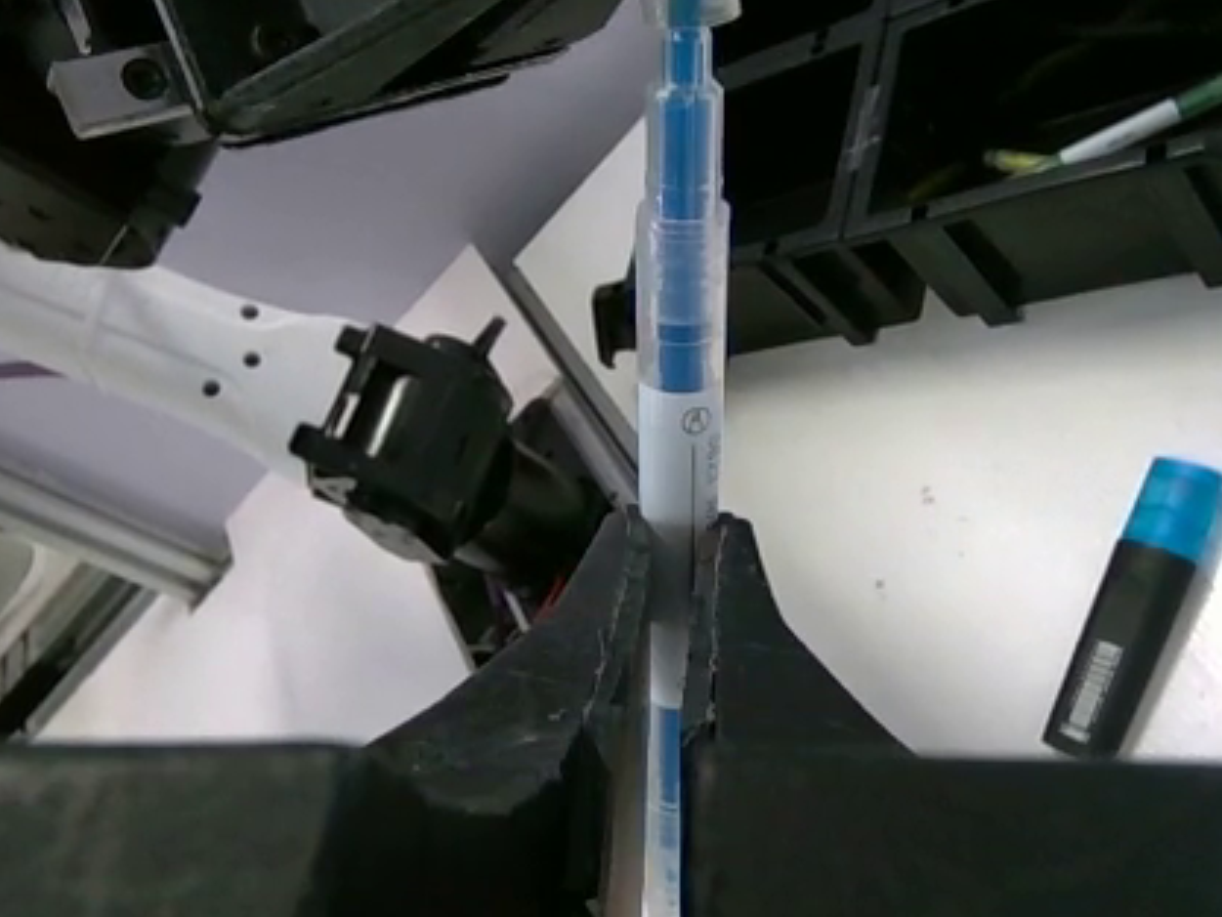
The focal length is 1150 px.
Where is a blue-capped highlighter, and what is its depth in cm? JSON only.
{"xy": [1153, 569], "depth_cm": 37.1}
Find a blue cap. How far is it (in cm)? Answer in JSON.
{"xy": [1179, 502], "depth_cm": 37.7}
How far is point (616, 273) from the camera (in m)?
0.679
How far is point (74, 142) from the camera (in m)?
0.262
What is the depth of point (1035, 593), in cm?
40.9
